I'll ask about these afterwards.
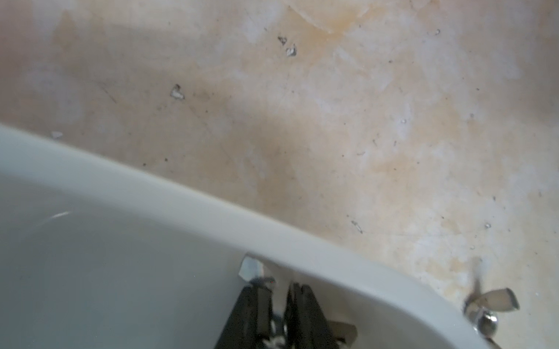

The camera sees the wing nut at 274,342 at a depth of 7.9cm.
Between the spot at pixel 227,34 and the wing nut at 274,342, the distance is 11.2cm.
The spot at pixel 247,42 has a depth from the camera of 10.7cm.
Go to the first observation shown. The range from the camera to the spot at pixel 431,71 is 12.6cm.
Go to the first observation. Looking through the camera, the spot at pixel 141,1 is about 9.9cm away.
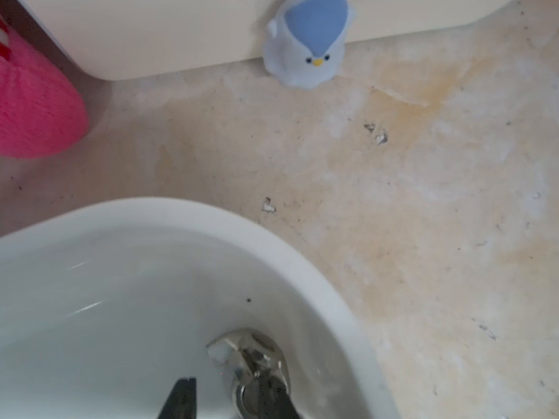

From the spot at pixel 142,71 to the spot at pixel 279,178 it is 6.9cm.
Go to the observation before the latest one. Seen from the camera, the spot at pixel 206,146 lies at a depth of 10.2cm.
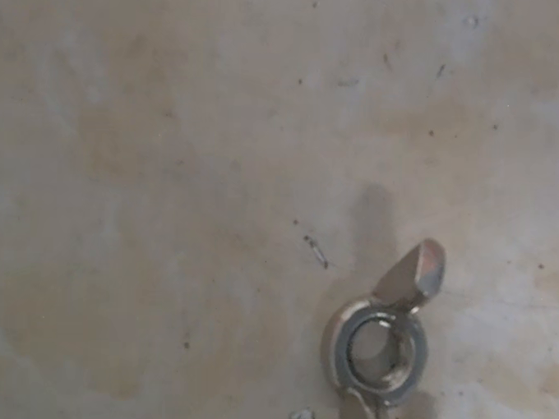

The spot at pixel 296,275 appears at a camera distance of 10.8cm.
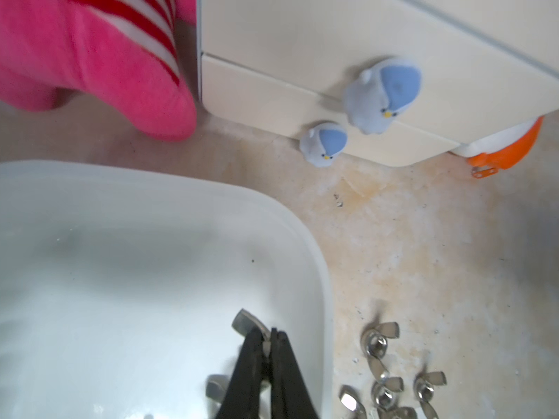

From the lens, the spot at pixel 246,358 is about 7.3cm away.
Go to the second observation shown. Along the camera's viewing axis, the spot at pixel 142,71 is 12.2cm out.
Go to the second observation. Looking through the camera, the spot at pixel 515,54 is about 15.1cm away.
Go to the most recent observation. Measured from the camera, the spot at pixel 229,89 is 13.4cm away.
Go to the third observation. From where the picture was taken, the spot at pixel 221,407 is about 10.3cm away.
